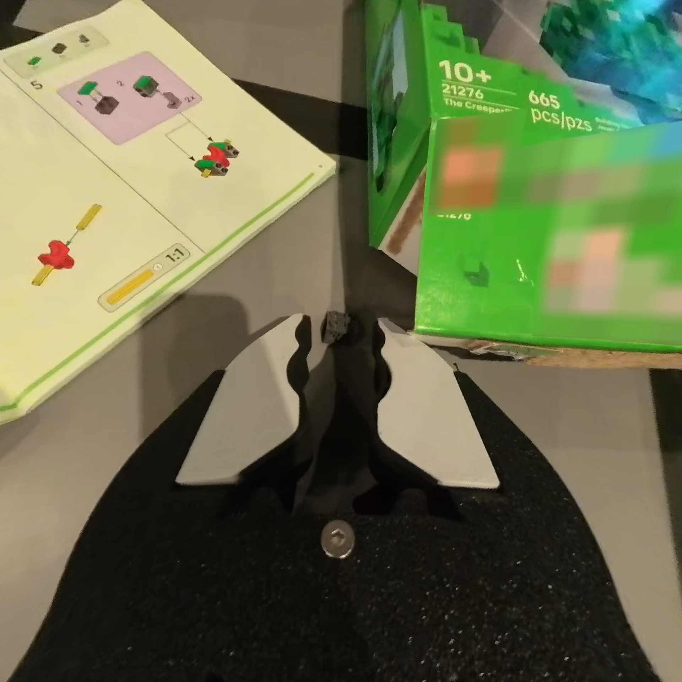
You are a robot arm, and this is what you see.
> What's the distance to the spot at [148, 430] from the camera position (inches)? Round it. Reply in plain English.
The spot at [148, 430] sits 5 in from the camera.
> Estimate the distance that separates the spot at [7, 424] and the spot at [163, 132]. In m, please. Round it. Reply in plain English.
The distance separating the spot at [7, 424] and the spot at [163, 132] is roughly 0.17 m.
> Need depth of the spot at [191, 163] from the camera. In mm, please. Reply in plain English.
The distance between the lens and the spot at [191, 163] is 164 mm.
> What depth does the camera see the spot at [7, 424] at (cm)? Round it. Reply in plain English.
The distance from the camera to the spot at [7, 424] is 12 cm.
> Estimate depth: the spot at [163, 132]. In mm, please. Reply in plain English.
The distance from the camera to the spot at [163, 132] is 167 mm.
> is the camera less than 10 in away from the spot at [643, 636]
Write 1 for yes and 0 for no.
1
